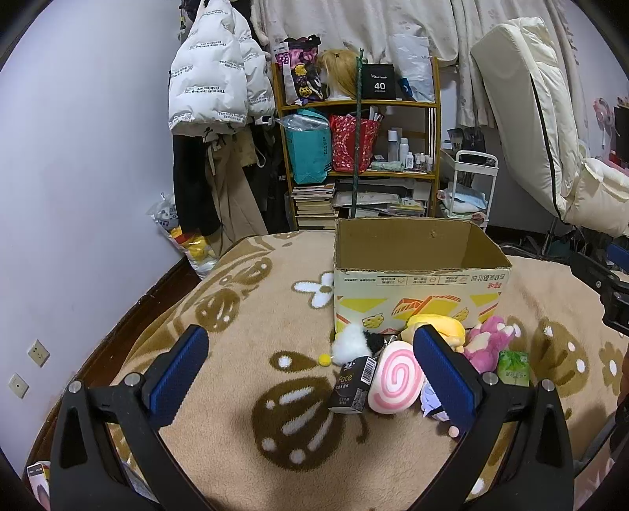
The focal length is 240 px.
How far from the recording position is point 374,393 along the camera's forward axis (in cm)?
21.0

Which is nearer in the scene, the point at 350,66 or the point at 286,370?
the point at 286,370

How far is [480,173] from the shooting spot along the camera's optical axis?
71.4cm

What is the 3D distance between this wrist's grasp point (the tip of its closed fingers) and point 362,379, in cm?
14.4

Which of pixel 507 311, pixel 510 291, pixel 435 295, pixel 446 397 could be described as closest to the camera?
pixel 446 397

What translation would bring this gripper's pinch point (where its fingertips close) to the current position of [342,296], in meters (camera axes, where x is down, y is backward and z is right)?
(0.012, -0.150, 0.037)

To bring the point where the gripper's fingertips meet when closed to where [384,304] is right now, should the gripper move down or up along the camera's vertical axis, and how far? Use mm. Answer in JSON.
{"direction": "down", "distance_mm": 24}

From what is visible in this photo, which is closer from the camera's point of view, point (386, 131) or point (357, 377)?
point (357, 377)

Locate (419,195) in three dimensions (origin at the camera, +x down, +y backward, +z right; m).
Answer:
(-0.289, -1.054, 0.517)

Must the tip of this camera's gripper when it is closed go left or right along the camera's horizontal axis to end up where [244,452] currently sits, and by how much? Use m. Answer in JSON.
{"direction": "left", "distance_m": 0.072}

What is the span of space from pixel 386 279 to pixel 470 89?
1172mm

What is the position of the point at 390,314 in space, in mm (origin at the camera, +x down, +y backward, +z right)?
(73, -289, 100)

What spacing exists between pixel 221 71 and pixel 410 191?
0.96m

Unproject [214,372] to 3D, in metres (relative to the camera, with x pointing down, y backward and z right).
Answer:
(0.160, -0.288, -0.132)

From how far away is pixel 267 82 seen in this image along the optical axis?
77.4cm

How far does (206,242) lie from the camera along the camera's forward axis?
1.08m

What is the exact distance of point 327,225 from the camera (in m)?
1.16

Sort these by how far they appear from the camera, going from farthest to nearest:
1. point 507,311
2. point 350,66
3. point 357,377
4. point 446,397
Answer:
point 350,66 > point 507,311 > point 357,377 > point 446,397

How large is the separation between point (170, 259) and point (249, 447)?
117.5 cm

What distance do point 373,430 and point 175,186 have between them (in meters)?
1.08

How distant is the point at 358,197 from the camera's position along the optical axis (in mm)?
1096

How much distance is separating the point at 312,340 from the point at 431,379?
253mm

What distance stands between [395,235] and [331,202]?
2.475 ft

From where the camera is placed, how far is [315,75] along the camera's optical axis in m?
0.84

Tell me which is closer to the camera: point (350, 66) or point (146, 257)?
point (350, 66)

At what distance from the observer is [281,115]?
913 mm

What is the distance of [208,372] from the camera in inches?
11.33
